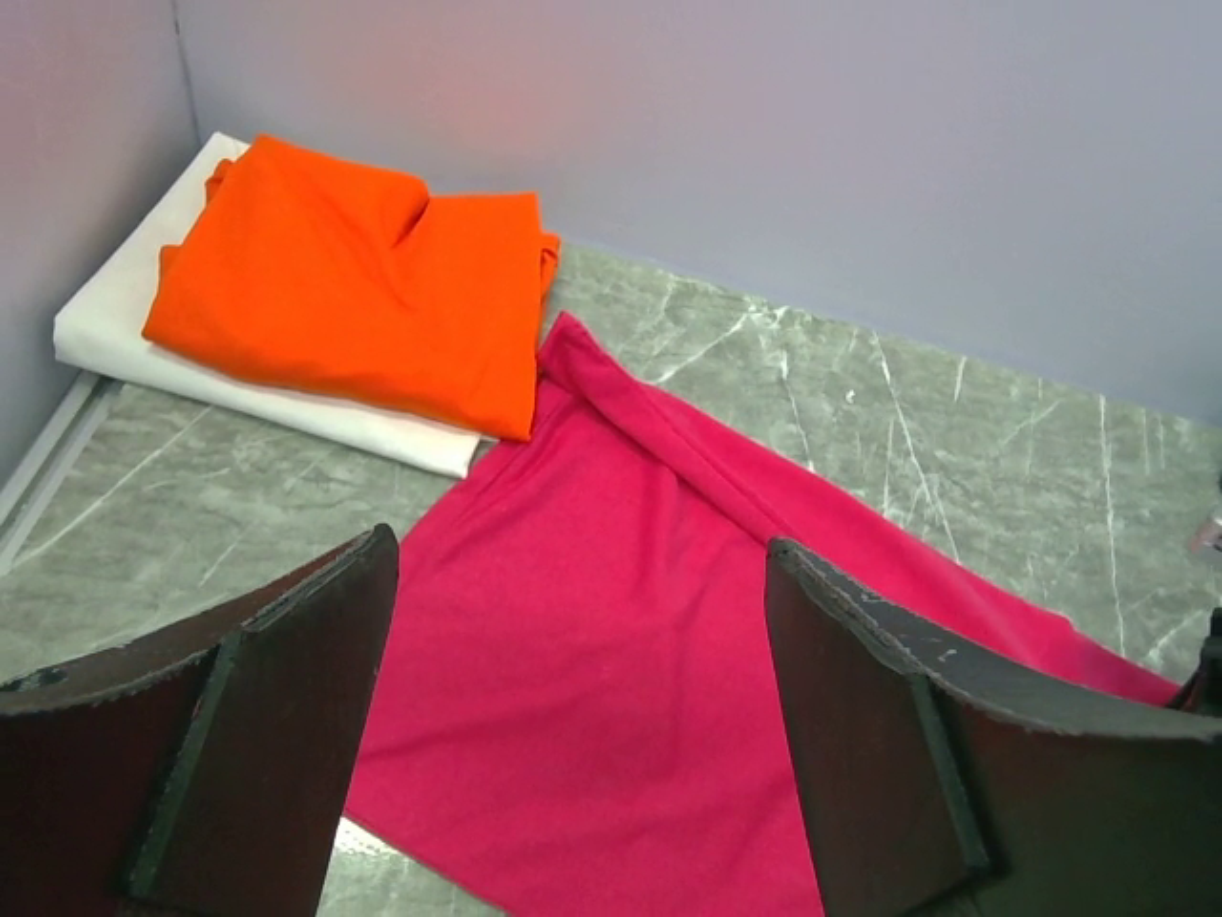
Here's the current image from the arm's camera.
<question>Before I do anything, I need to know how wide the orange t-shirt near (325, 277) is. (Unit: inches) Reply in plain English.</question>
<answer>For the orange t-shirt near (325, 277), the width is 8.8 inches.</answer>
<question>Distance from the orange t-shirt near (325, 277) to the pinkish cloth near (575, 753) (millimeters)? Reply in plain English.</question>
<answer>Going straight from the pinkish cloth near (575, 753) to the orange t-shirt near (325, 277) covers 327 millimeters.</answer>
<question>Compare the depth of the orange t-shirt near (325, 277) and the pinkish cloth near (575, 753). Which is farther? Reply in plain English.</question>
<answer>Of the orange t-shirt near (325, 277) and the pinkish cloth near (575, 753), the one with the larger depth is the orange t-shirt.</answer>
